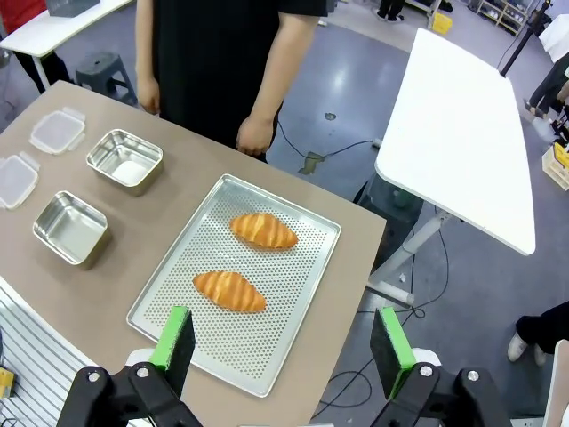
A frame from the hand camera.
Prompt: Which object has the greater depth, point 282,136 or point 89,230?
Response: point 282,136

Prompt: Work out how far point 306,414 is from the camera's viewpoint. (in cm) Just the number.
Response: 52.7

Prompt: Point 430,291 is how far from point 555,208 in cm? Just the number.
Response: 176.8

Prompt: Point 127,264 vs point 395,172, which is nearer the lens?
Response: point 127,264

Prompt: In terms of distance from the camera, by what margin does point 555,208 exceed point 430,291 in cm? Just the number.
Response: 51.6

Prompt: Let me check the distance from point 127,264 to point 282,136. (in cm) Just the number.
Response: 161.1

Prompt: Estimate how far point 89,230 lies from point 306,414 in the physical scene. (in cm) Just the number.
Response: 60.3

